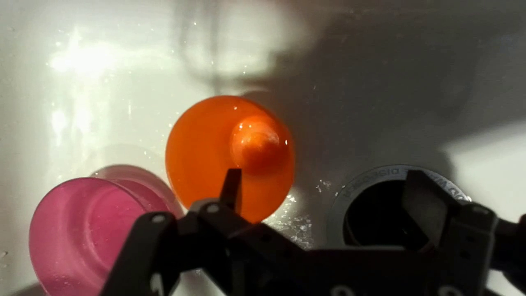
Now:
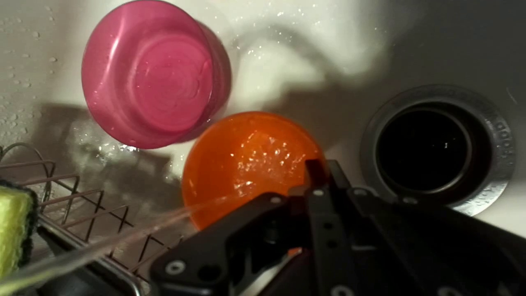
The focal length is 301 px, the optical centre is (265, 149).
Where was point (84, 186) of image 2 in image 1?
out of view
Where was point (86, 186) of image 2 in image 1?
out of view
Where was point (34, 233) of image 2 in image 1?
out of view
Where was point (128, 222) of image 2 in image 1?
out of view
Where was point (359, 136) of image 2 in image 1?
[323, 231]
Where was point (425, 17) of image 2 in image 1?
[344, 105]
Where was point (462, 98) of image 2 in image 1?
[406, 171]
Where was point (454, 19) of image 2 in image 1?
[371, 101]
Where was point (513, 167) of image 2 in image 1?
hidden
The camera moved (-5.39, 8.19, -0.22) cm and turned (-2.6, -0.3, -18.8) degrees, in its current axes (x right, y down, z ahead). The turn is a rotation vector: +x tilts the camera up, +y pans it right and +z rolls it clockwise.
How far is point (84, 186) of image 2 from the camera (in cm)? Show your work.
In image 1: out of view, so can't triangulate
Estimated depth ≈ 31.0 cm
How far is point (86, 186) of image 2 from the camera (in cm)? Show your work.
In image 1: out of view, so can't triangulate
Estimated depth ≈ 31.0 cm
